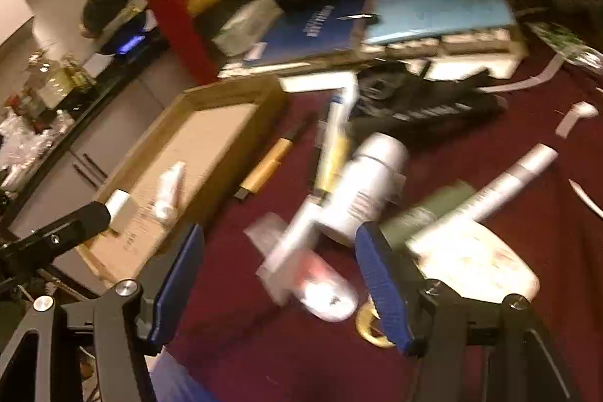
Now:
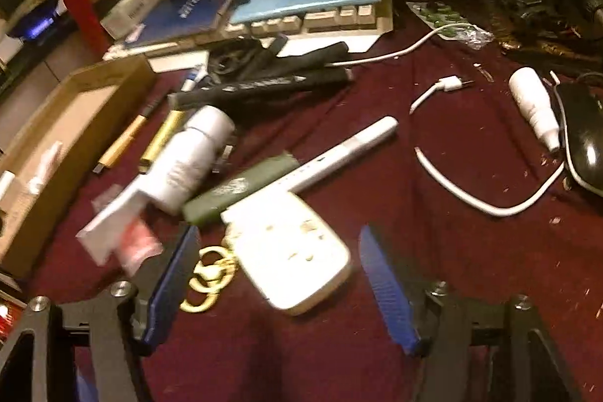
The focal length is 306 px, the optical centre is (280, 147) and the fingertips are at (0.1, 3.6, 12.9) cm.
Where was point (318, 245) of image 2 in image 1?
[512, 277]
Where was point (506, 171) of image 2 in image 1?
out of view
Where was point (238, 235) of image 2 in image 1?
[433, 267]
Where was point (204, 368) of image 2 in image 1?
[391, 399]
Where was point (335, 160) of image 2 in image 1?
[508, 189]
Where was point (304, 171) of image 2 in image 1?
[481, 200]
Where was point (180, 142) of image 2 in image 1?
[357, 172]
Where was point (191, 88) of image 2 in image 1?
[345, 112]
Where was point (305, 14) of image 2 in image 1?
[442, 36]
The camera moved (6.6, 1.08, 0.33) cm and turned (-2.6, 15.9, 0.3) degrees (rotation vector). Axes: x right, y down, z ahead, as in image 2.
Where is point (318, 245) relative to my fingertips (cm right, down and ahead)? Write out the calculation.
In image 1: (512, 277)
Lens distortion: too large to triangulate
Depth by eye: about 14.8 cm
Right of the camera: about 1.9 cm
Down from the camera: about 5.0 cm
Offset = (right, down, depth) - fingertips = (1.9, 5.0, 14.8) - (0.1, 3.6, 12.9) = (1.8, 1.4, 1.9) cm
Is that point where the fingertips would close? maybe
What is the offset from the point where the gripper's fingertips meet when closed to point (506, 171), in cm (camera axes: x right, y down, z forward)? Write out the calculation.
In image 1: out of view, so can't triangulate
Depth by eye: about 15.4 cm
Right of the camera: about 14.3 cm
Down from the camera: about 1.6 cm
Offset = (right, down, depth) - fingertips = (14.3, 1.6, 15.4) - (0.1, 3.6, 12.9) = (14.2, -2.0, 2.5) cm
Is that point where the fingertips would close? no
